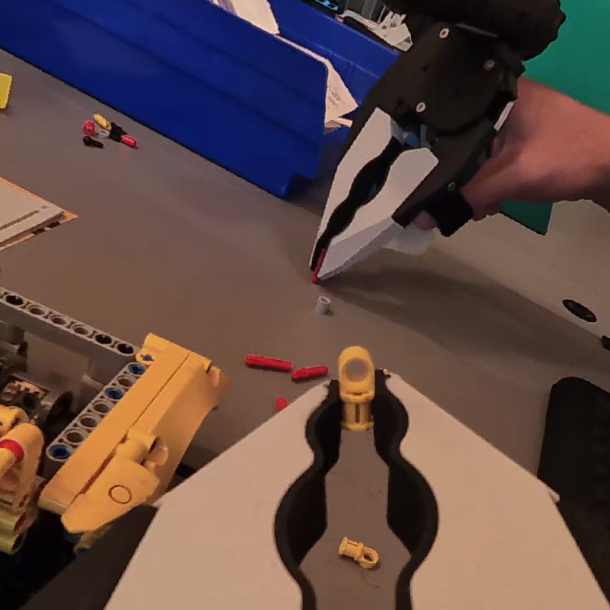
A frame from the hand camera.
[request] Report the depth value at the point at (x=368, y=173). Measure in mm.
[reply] about 416 mm
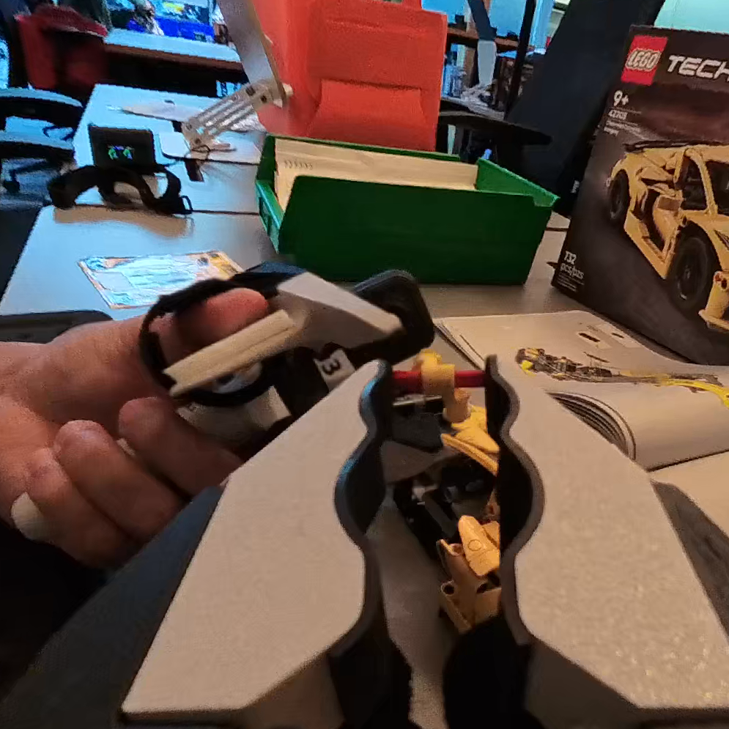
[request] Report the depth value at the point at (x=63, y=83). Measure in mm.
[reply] about 2943 mm
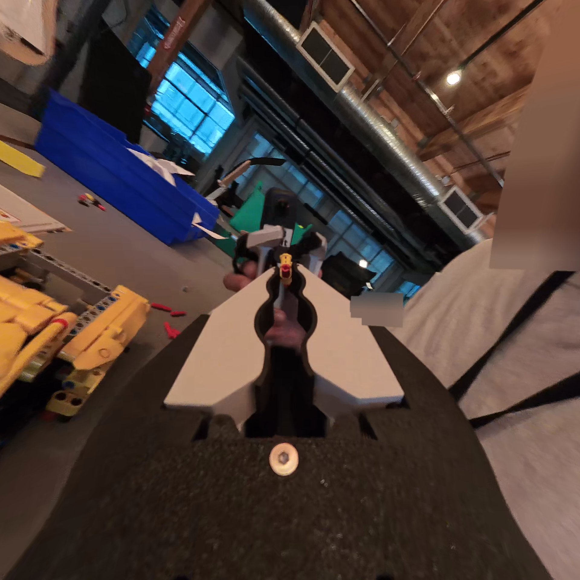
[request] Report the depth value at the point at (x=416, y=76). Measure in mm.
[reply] about 2363 mm
